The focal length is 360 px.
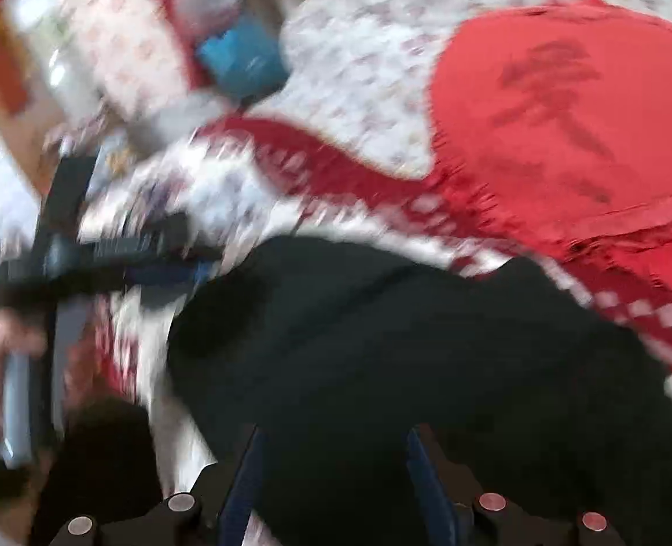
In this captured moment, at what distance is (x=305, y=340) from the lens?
222 millimetres

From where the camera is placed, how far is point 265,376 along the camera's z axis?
21.7 cm

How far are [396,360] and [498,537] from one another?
13.7cm

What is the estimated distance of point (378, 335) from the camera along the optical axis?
0.668ft

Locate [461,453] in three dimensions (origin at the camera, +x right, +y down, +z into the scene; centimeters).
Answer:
(5.9, 8.0, 14.1)

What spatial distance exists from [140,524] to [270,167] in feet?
1.722

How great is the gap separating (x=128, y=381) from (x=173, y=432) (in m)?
0.145

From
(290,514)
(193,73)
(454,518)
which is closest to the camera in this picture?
(454,518)

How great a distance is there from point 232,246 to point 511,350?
0.396m

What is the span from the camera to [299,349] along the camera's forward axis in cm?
21.9

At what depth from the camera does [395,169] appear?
1.702 feet

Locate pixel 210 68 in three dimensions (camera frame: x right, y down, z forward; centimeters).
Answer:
(-35.9, -63.0, 89.3)

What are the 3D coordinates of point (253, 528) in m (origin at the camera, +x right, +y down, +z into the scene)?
(-0.049, 0.147, 0.166)

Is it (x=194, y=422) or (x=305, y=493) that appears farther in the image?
(x=194, y=422)

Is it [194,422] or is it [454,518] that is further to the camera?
[194,422]

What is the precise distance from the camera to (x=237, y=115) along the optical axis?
710 millimetres

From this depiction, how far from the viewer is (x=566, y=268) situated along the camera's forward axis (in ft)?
0.796

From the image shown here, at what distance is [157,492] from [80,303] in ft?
0.531

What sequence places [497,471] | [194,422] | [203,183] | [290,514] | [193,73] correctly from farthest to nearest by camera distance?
[193,73]
[203,183]
[194,422]
[290,514]
[497,471]

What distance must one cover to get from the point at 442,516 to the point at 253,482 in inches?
2.20

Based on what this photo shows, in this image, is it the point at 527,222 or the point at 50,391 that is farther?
the point at 527,222

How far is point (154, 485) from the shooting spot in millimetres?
226

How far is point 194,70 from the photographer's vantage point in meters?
0.872
